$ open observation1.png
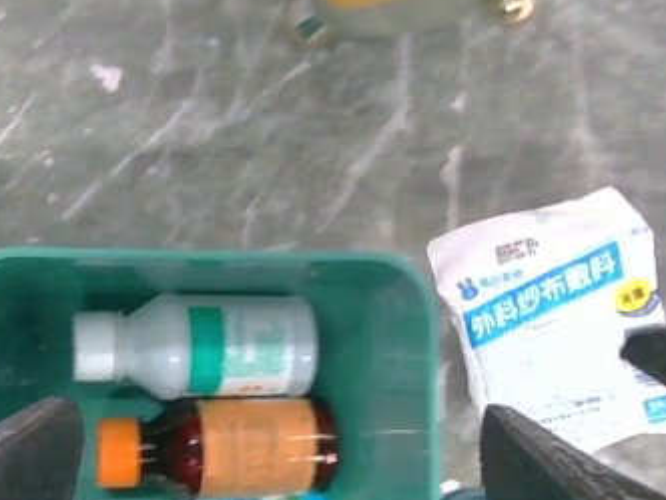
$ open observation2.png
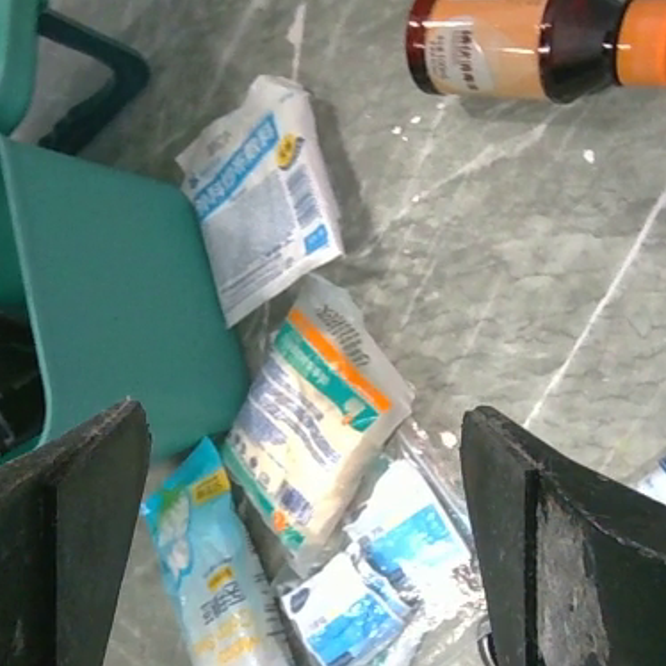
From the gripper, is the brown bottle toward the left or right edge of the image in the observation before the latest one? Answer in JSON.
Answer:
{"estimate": "left"}
